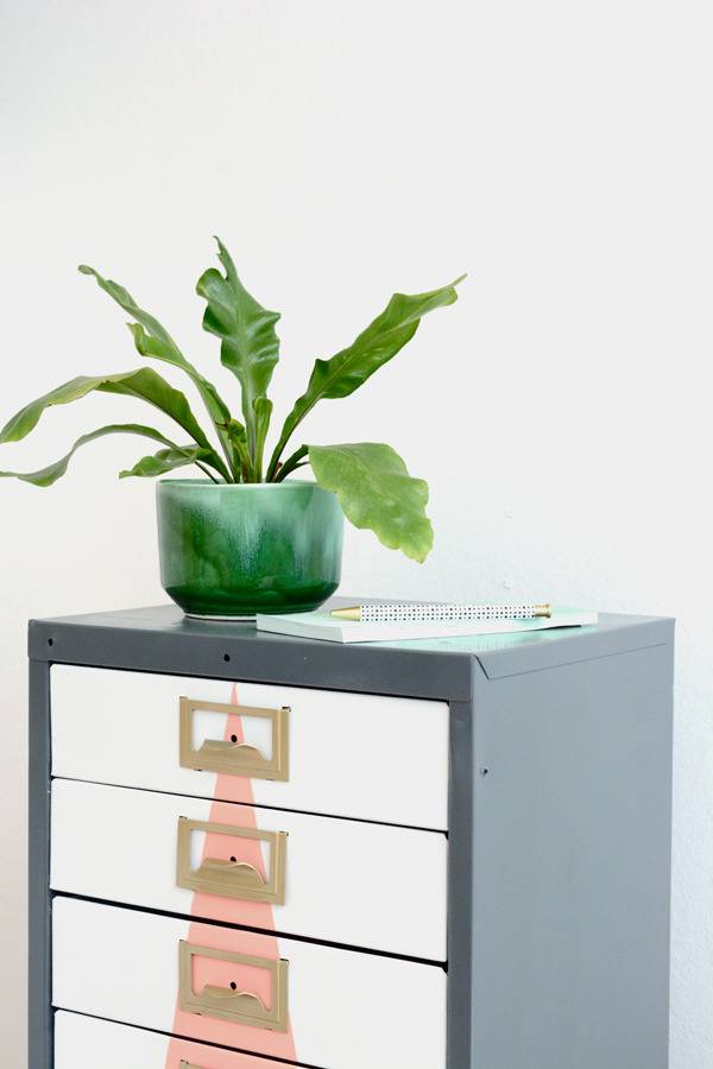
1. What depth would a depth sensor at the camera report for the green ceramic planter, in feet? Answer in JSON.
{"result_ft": 4.5}
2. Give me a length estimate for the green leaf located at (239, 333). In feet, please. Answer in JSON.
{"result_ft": 0.5}
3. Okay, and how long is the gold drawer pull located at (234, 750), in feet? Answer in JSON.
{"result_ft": 0.2}
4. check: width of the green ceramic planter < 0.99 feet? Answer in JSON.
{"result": true}
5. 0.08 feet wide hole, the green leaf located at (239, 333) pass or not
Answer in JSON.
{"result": false}
